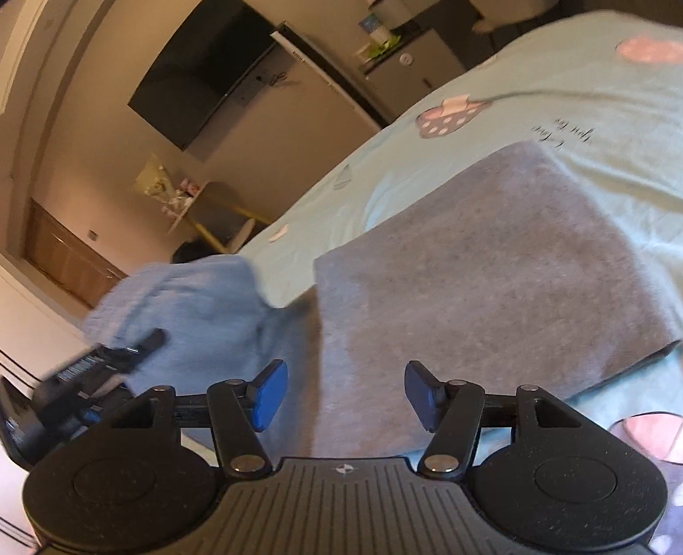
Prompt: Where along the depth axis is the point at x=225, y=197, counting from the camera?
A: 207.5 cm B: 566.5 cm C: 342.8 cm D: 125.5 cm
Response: A: 207.5 cm

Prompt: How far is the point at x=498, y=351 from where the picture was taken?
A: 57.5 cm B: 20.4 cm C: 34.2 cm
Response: B: 20.4 cm

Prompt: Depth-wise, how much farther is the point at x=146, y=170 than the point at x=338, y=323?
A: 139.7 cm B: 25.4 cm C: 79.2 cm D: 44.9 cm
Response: A: 139.7 cm

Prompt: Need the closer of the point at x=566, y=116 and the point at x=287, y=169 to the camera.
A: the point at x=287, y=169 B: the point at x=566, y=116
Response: B: the point at x=566, y=116

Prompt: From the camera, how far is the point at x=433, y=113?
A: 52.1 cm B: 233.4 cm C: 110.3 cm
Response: A: 52.1 cm

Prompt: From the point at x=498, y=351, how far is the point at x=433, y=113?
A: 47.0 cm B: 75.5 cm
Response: A: 47.0 cm

